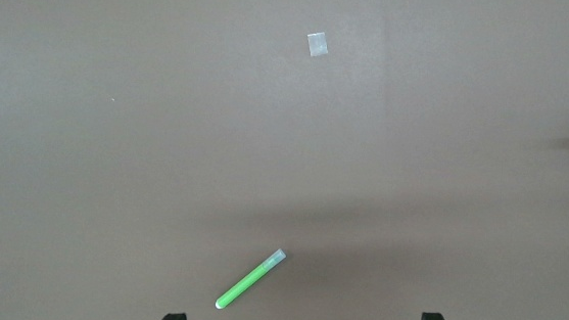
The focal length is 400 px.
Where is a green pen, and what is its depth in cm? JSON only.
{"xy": [250, 280], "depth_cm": 59.1}
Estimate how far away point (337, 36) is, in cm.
54.4
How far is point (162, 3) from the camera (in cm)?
54.2
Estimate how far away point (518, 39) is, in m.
0.538
